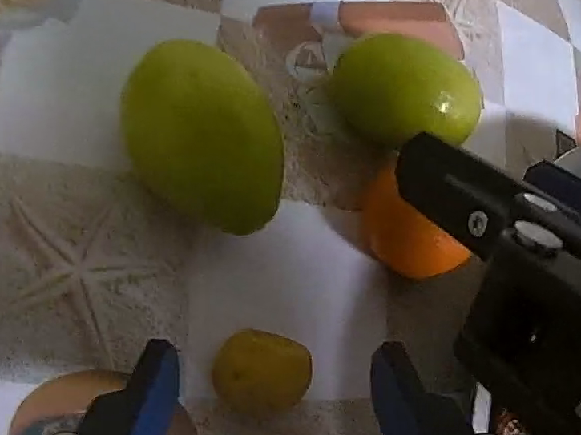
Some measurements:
### If a cloth were dragged sideways across the view toward the right, which would be the final one it met, the small yellow fruit at (263, 372) or the orange at (401, 238)?
The orange.

### Suppose the orange at (401, 238) leans over sideways onto the small yellow fruit at (263, 372). Which side of the orange at (401, 238) should be propped, left or right, camera's view?
Left.

